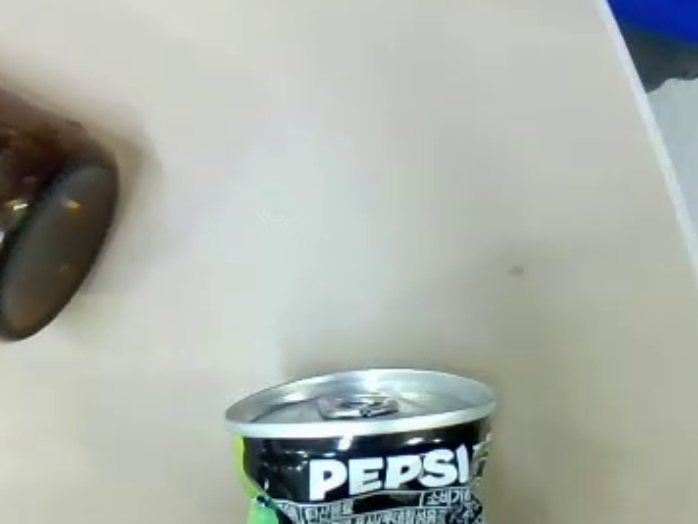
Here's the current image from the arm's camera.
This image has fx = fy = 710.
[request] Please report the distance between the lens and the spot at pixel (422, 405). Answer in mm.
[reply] roughly 119 mm
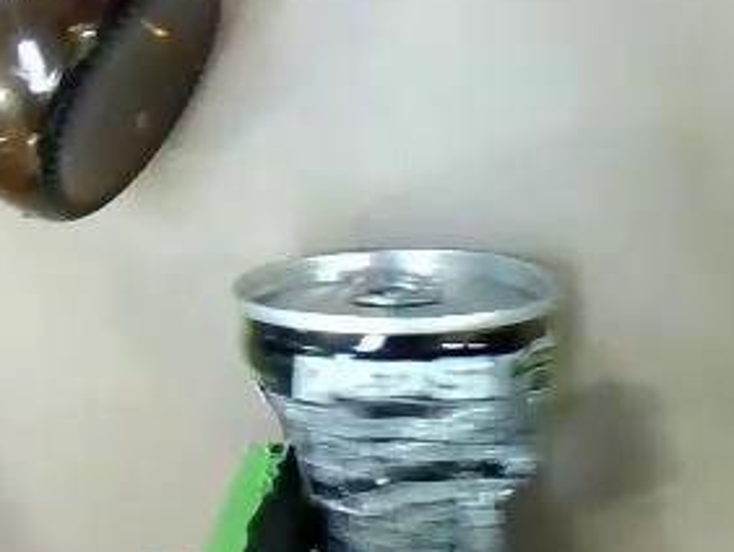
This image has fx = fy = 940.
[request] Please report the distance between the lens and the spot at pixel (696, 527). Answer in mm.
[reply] roughly 175 mm
